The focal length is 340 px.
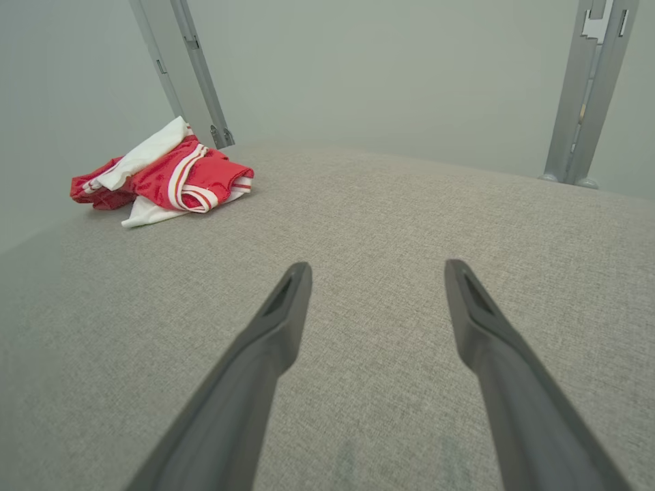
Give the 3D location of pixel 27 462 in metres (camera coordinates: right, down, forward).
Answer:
(-0.176, 0.128, 0.206)

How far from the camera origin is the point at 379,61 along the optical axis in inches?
27.25

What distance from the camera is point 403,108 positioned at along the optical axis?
71.4 centimetres

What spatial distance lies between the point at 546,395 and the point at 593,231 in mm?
258

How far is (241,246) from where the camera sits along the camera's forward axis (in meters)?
0.31

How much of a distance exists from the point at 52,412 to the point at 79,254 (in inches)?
7.31

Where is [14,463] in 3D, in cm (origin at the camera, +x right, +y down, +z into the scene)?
(-18.6, 13.0, 20.8)

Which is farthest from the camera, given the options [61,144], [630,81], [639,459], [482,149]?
[61,144]

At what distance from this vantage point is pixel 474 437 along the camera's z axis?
149mm

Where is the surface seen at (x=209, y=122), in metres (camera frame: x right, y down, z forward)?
(-0.393, -0.413, 1.165)

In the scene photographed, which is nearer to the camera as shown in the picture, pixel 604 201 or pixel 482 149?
pixel 604 201

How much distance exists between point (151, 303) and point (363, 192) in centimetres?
21.6

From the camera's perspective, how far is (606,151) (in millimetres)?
513

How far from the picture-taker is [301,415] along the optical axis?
0.586 ft

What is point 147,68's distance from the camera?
965 millimetres

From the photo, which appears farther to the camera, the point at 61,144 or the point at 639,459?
the point at 61,144

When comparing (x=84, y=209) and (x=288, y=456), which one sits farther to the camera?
(x=84, y=209)

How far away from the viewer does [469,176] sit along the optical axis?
14.54 inches

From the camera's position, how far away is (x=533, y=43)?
0.50 m

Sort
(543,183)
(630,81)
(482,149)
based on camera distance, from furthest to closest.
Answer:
(482,149) → (630,81) → (543,183)

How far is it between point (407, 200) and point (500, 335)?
0.870 feet

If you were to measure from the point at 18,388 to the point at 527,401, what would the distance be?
32.5 cm

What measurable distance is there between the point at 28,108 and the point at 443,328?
103.7 cm
